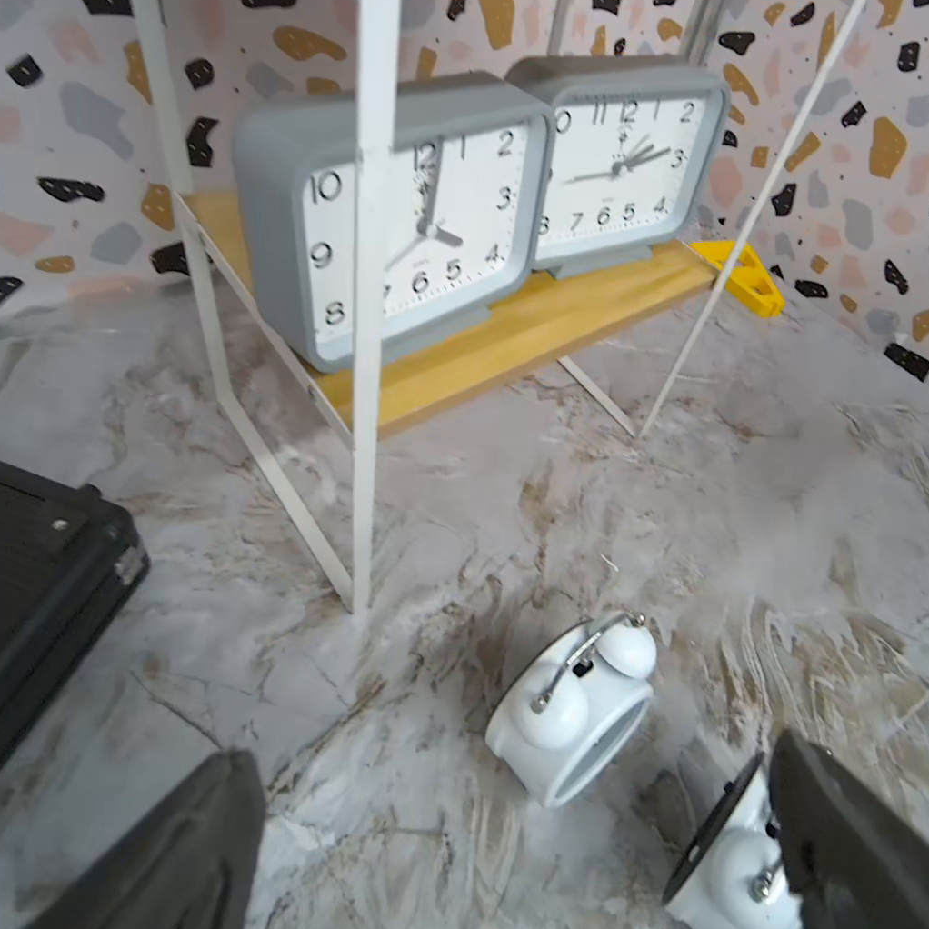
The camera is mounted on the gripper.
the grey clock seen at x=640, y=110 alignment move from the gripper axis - 0.069 m to the right, 0.083 m up
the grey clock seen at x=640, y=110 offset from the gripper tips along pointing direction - 0.317 m
